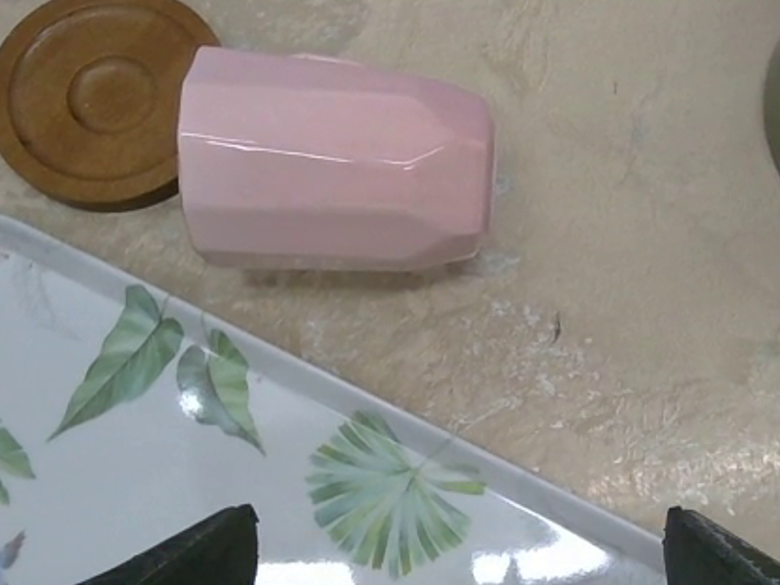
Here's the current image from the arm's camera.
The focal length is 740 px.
(1) Would the horizontal pixel coordinate of the centre be larger than that of the round brown wooden saucer at column 83, row 85?
Solution: yes
(2) Which way, right or left, should you tell someone standing in front of the camera and facing it to turn so the round brown wooden saucer at column 83, row 85 is straight ahead?
Solution: right
